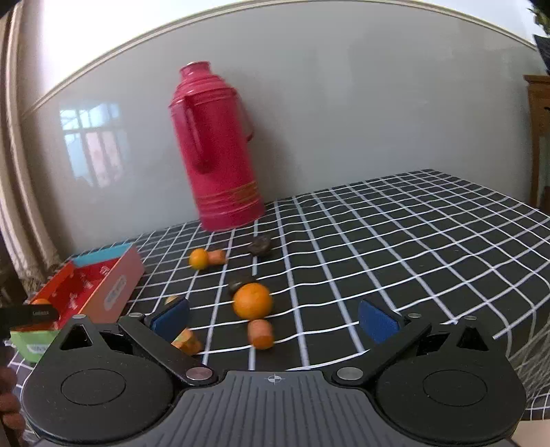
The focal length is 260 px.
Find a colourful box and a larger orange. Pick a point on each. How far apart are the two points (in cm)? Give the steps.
Colourful box: pixel (85, 284), depth ≈ 41.2 cm
Larger orange: pixel (253, 303), depth ≈ 24.7 cm
Difference across the image ≈ 36.6 cm
Depth difference = 41.2 - 24.7 = 16.5 cm
Straight-line distance = √(difference across the image² + depth difference²) = √(36.6² + 16.5²) = 40.1 cm
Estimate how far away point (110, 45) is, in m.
0.46
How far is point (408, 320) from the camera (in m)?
0.09
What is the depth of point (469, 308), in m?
0.19
